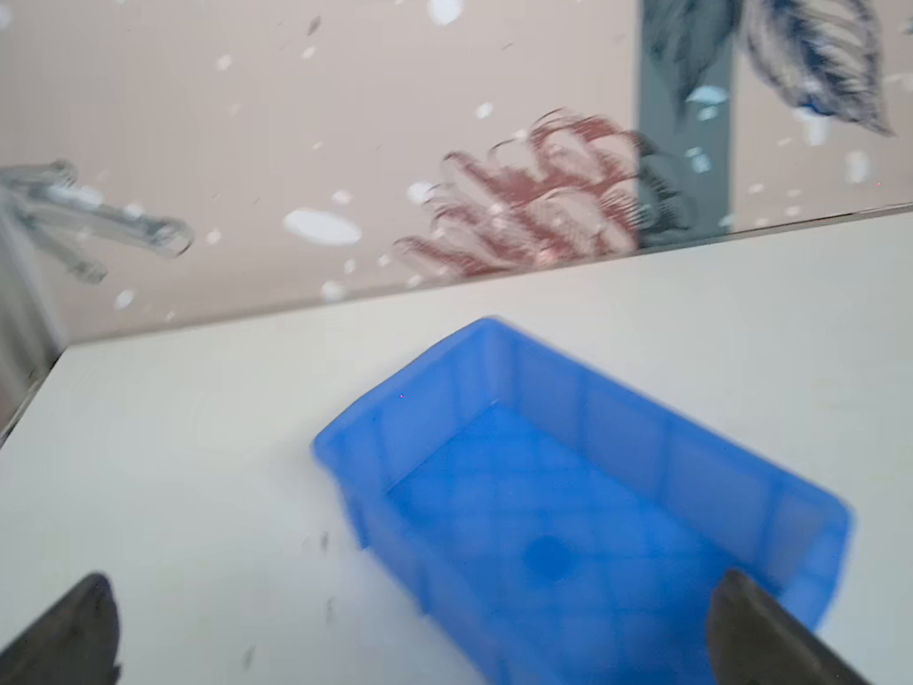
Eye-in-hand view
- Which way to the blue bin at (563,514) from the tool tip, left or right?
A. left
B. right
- B
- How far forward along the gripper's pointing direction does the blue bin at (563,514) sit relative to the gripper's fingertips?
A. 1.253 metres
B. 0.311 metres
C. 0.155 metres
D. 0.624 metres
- C
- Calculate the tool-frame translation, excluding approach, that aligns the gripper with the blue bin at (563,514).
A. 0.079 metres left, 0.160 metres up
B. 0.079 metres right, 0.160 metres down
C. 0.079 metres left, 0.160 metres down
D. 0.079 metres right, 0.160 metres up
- B
